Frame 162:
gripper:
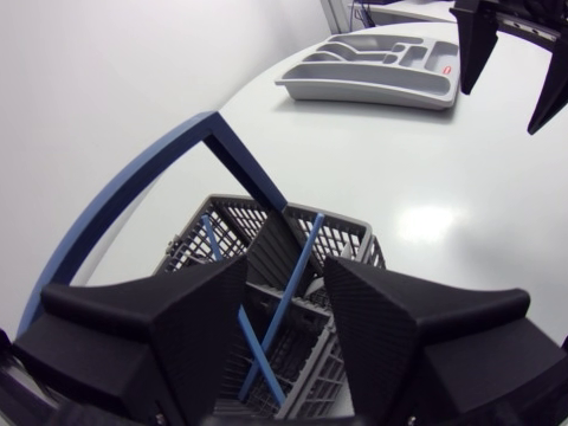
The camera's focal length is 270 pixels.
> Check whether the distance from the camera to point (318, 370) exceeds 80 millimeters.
yes
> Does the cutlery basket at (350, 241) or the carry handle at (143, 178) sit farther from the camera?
the cutlery basket
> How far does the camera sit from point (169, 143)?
approximately 108 millimeters
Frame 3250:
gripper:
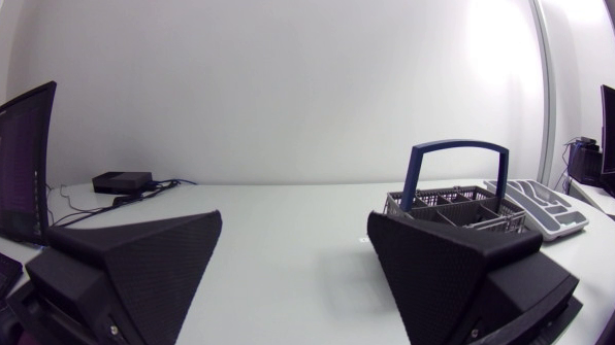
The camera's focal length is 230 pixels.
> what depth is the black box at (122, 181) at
approximately 611 millimeters
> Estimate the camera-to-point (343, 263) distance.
approximately 378 millimeters
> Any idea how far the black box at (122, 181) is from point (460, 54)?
approximately 1382 millimeters
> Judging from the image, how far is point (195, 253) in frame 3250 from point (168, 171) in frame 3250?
approximately 853 millimeters
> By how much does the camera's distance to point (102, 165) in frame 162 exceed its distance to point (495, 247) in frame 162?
approximately 245 millimeters
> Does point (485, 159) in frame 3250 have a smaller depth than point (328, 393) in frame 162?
no
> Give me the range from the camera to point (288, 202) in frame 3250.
approximately 650 millimeters
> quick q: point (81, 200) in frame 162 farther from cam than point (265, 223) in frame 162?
yes
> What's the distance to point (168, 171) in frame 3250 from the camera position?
approximately 778 millimeters
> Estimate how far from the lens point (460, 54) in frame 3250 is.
approximately 730 millimeters
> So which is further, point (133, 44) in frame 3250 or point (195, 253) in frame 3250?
point (133, 44) in frame 3250
